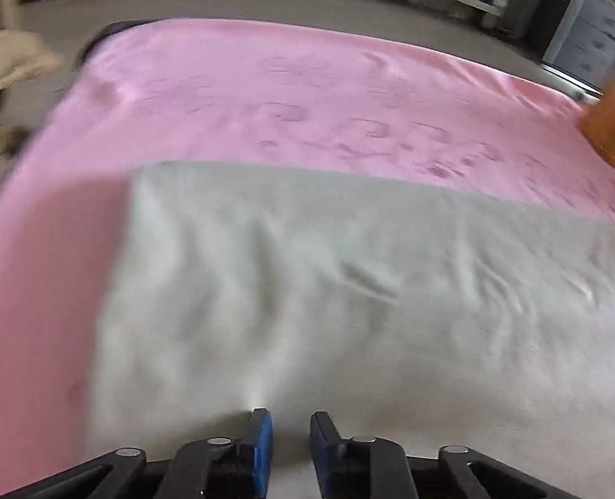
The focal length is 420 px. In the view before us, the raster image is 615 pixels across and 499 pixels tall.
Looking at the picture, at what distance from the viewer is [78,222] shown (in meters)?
0.210

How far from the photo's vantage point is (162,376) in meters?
0.148

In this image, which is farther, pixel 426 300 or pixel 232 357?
pixel 426 300

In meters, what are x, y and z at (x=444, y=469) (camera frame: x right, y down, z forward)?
(0.031, 0.047, 0.080)

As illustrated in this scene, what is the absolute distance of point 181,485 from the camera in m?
0.070

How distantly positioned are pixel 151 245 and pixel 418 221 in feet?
0.449

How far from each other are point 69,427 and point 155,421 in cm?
3.9

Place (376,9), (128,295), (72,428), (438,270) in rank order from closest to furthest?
(72,428)
(128,295)
(438,270)
(376,9)

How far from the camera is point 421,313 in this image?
0.602ft

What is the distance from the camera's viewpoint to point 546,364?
0.181m

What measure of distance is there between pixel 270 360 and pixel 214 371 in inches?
0.88

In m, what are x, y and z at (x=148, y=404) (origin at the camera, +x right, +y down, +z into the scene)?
(-0.059, 0.056, 0.141)

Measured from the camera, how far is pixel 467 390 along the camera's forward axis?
0.165 m

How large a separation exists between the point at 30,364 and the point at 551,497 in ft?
0.648

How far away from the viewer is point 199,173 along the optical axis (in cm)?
21.7

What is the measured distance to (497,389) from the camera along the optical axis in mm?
168

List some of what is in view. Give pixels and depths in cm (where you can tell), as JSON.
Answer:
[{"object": "large pink cloth", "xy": [222, 111]}, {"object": "pale beige garment", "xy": [365, 292], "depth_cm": 18.5}]

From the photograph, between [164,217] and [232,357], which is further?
[164,217]
